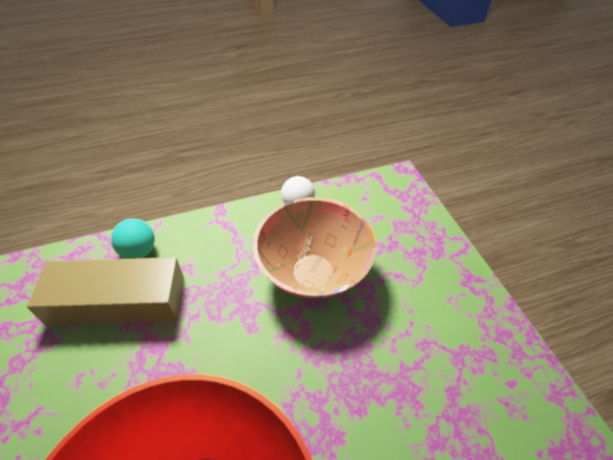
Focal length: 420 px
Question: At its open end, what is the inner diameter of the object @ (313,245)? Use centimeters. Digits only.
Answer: 11.1

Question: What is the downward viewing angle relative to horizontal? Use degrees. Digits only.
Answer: 51

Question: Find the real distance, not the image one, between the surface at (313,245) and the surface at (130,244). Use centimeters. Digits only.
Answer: 18.7

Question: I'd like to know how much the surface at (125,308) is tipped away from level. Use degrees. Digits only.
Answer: 90

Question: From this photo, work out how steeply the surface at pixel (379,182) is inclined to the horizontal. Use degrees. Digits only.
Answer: 0

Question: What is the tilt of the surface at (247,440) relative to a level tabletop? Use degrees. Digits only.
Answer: 54

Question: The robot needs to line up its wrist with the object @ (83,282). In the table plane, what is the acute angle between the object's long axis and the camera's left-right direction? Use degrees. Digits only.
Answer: 3

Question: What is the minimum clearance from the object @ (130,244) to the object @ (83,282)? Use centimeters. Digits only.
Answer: 1.5

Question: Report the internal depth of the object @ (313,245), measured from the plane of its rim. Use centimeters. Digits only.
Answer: 5.0

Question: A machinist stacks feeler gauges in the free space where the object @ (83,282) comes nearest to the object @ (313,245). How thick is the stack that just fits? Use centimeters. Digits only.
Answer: 7.7

